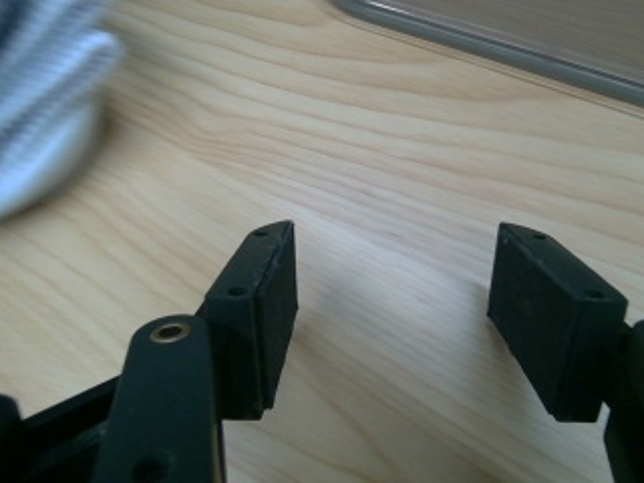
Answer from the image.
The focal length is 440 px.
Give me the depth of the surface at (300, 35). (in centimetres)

17.1 cm

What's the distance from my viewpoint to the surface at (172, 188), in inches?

5.6 in

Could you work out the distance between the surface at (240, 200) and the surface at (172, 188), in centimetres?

2.4 cm

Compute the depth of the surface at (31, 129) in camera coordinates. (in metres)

0.138 m

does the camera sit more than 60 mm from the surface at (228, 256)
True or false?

true

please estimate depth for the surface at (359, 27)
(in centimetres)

16.9 cm

